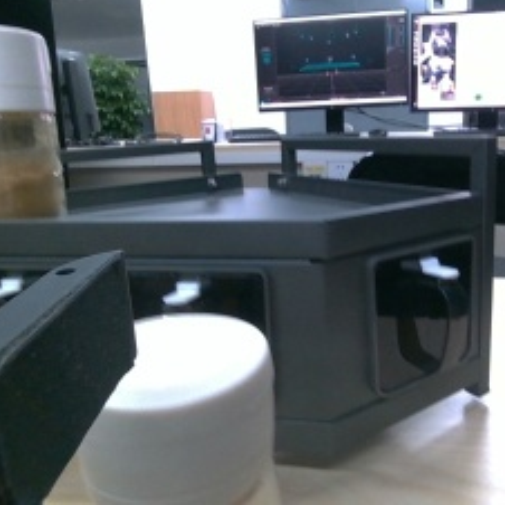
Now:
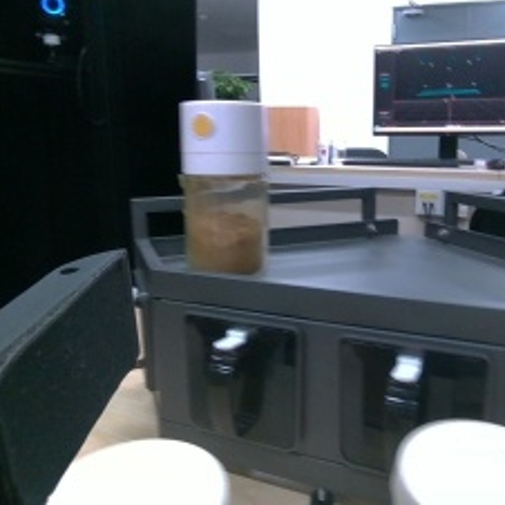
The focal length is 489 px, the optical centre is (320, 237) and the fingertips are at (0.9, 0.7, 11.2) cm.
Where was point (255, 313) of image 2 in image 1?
[32, 258]
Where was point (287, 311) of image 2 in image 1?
[65, 251]
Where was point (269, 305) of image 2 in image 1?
[45, 246]
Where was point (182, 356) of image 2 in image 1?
out of view
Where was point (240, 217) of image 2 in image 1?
[19, 160]
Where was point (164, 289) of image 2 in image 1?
out of view
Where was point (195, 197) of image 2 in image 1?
out of view
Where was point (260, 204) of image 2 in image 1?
[42, 143]
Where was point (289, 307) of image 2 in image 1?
[67, 246]
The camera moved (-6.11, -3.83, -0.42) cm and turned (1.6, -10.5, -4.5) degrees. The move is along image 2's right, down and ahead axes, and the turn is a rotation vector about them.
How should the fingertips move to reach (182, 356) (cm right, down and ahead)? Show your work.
In image 1: out of view, so can't triangulate
Depth ≈ 27.7 cm
Right of the camera = (x - centre x) · depth / focal length = (182 - 320) · 27.7 / 489 = -7.8 cm
Down from the camera = (y - centre y) · depth / focal length = (356 - 237) · 27.7 / 489 = 6.7 cm
From the fingertips = (right, down, depth) - fingertips = (-7.8, 6.7, 27.7) - (0.9, 0.7, 11.2) = (-8.7, 6.0, 16.5) cm
Between the fingers? no
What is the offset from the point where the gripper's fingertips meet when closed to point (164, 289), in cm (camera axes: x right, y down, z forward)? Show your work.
In image 1: out of view, so can't triangulate
Depth ≈ 27.5 cm
Right of the camera = (x - centre x) · depth / focal length = (164 - 320) · 27.5 / 489 = -8.8 cm
Down from the camera = (y - centre y) · depth / focal length = (289 - 237) · 27.5 / 489 = 2.9 cm
From the fingertips = (right, down, depth) - fingertips = (-8.8, 2.9, 27.5) - (0.9, 0.7, 11.2) = (-9.7, 2.2, 16.3) cm
Between the fingers? no
